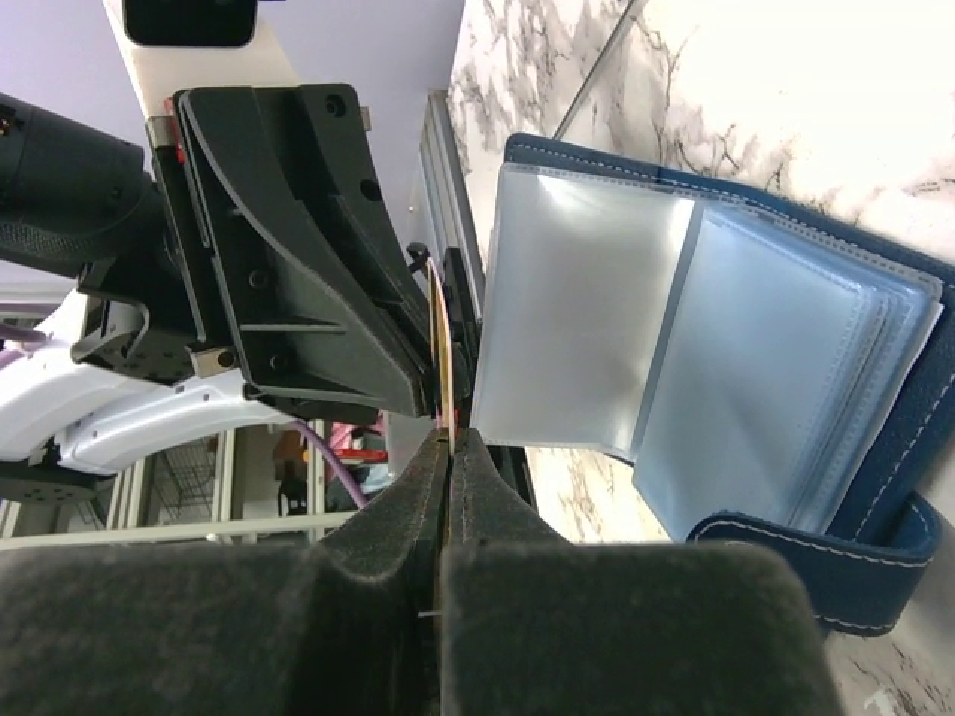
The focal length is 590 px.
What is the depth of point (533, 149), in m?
0.201
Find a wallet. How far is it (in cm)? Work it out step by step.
Position in the image: (697, 328)
Endpoints: (656, 514), (779, 198)
Size in pixels = sqrt((779 - 656)^2 + (514 - 198)^2) = 339 px
True size ≈ 9.8 cm
Distance from the camera = focal length * true size / size in pixels = 590 * 9.8 / 339 = 17.1 cm
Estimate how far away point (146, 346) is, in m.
0.314
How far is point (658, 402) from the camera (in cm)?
18.1
